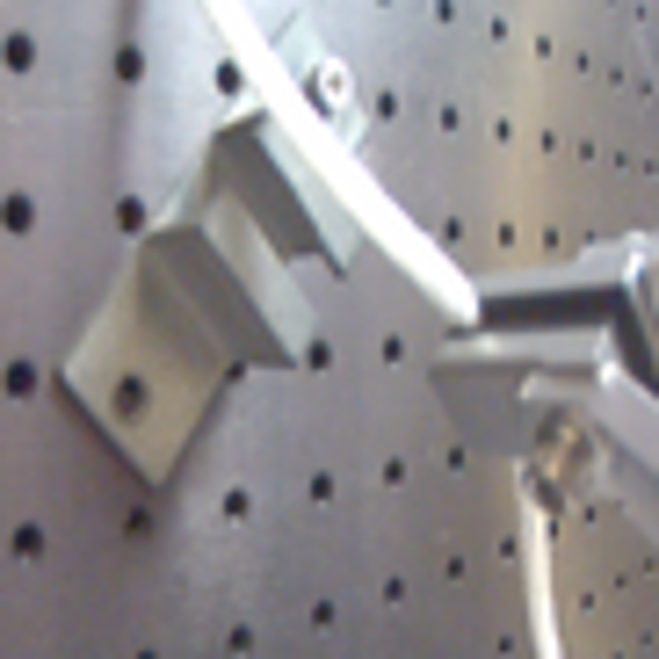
I'd like the distance from the camera to pixel (61, 525).
about 15.0 cm

Give the 3D distance separating pixel (387, 286) and pixel (213, 206).
about 7.7 cm

Say the depth of pixel (387, 286).
about 20.6 cm

Can you measure pixel (401, 380) to pixel (401, 510)?
about 2.7 cm

What's the distance to pixel (213, 206) from the camera position?
about 13.9 cm

Estimate how far from the lens pixel (401, 510) is.
about 21.0 cm

How far away from the viewer does pixel (401, 380) sit?
about 21.0 cm

which one closer to camera, pixel (300, 380) or pixel (604, 561)?
pixel (300, 380)

